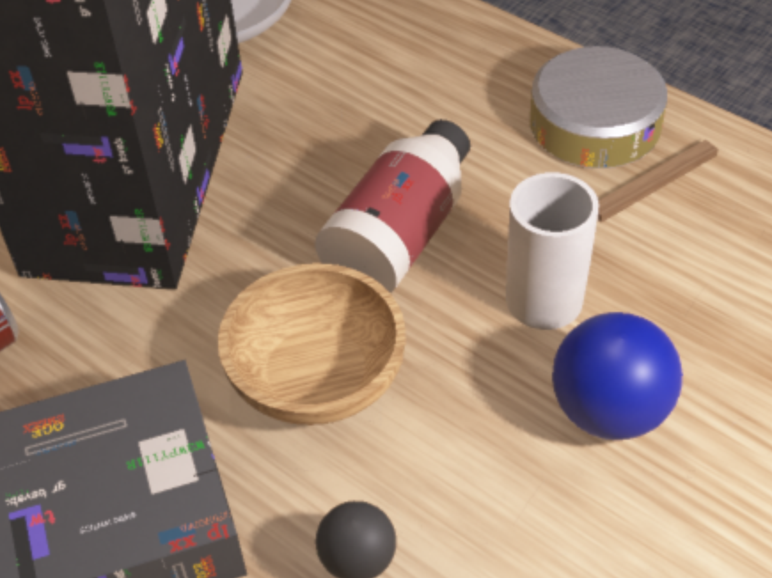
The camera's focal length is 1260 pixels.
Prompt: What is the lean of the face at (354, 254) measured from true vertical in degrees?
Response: 0°

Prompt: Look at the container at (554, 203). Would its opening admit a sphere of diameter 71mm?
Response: no

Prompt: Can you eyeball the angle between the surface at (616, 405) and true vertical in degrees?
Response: 27°

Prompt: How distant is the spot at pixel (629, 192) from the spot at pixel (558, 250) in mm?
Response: 133mm

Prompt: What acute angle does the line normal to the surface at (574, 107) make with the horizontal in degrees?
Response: 90°

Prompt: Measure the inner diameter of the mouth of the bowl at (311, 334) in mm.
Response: 92mm

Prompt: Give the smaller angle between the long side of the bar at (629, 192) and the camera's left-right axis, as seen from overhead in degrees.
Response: 35°

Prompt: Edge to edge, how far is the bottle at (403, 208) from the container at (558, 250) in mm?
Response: 48mm

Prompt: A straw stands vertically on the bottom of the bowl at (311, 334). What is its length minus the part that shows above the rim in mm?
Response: 30mm

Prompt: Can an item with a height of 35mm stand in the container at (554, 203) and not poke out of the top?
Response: yes

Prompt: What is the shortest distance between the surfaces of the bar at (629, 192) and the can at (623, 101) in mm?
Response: 13mm

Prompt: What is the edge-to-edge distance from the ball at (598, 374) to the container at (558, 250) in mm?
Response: 28mm

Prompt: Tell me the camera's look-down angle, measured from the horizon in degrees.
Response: 50°

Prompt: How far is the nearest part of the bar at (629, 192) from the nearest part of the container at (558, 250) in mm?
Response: 49mm

